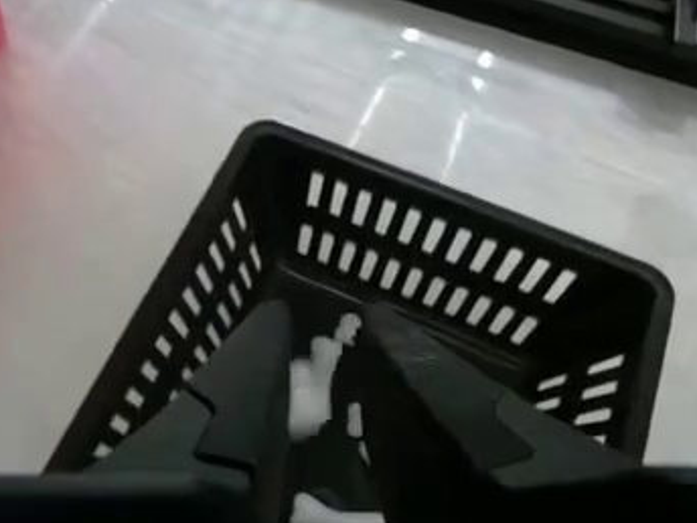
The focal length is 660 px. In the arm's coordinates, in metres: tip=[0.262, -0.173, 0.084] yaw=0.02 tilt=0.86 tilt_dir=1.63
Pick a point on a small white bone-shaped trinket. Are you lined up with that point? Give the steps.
Small white bone-shaped trinket: pixel (325, 365)
Where the gripper would land if lowered straight down: (325, 440)
Error right in the picture: about 0.000 m
Error up in the picture: about 0.021 m
Picture right, in the arm's axes = (cos(yaw), sin(yaw)) = (cos(0.02), sin(0.02)) = (1.000, 0.020)
Picture up, in the arm's axes = (-sin(yaw), cos(yaw)) = (-0.020, 1.000)
Move = error right * picture right + error up * picture up = 0.000 * (1.000, 0.020) + 0.021 * (-0.020, 1.000) = (0.000, 0.021) m
New position = tip + move = (0.262, -0.173) + (0.000, 0.021) = (0.262, -0.152) m
Length of the move = sqrt(0.000^2 + 0.021^2) = 0.021 m
Lined up (within 0.02 m)? 0.021 >= 0.02, so no
